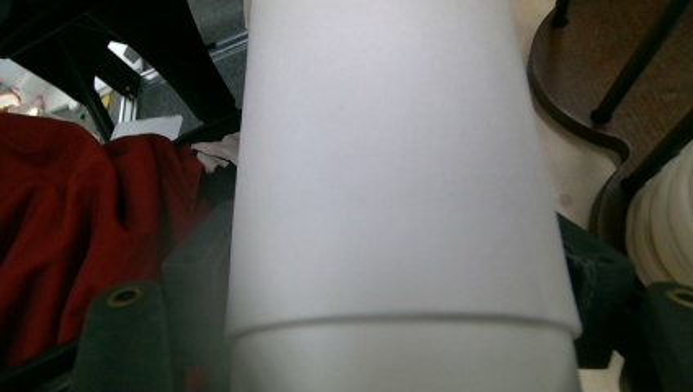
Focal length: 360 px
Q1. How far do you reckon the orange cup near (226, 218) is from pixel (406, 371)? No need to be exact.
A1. Orange cup not found.

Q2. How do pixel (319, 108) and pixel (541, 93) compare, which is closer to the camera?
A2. Pixel (319, 108).

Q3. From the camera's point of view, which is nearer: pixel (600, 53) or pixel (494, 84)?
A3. Pixel (494, 84).

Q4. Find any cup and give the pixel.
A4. (396, 188)

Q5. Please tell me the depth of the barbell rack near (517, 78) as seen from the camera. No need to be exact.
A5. No barbell rack in view.

